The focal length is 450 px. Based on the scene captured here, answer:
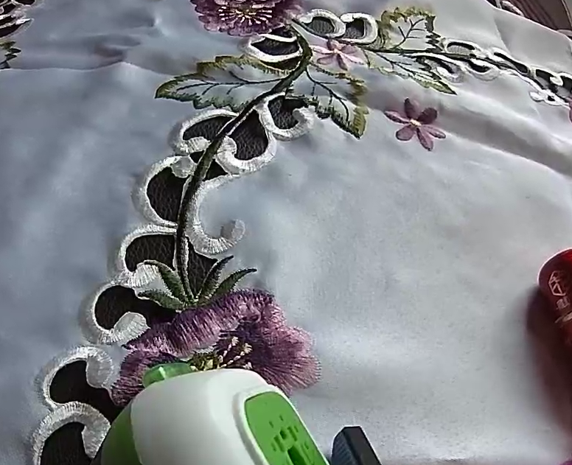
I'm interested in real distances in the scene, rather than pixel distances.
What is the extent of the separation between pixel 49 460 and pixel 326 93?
183 millimetres

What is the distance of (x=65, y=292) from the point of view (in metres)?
0.133

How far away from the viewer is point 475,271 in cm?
16.1

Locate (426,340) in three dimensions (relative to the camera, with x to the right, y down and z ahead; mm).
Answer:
(47, 34, 141)

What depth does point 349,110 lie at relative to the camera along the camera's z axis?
0.653 feet

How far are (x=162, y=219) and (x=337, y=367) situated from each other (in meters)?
0.077

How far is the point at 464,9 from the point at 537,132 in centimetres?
12.2

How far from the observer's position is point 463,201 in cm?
17.9

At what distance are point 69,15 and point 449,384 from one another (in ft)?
0.894

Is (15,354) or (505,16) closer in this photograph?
(15,354)

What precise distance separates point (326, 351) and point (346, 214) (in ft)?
0.178

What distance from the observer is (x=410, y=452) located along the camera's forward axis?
11.9cm

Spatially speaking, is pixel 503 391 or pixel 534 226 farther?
pixel 534 226

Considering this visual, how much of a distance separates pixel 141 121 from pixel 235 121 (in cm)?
3.9

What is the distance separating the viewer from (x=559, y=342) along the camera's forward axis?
0.149 meters

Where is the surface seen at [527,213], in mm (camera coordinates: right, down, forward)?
(108, -13, 183)

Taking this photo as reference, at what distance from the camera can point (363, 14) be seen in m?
0.253

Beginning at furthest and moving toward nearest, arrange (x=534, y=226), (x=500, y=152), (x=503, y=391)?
(x=500, y=152) > (x=534, y=226) > (x=503, y=391)

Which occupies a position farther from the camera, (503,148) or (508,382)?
(503,148)

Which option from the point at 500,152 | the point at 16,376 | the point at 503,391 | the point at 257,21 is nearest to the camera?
the point at 16,376

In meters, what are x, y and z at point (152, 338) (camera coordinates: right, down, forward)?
(-0.040, 0.031, 0.129)

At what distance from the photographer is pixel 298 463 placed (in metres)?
0.084

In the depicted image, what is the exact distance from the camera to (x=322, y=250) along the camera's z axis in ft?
0.510
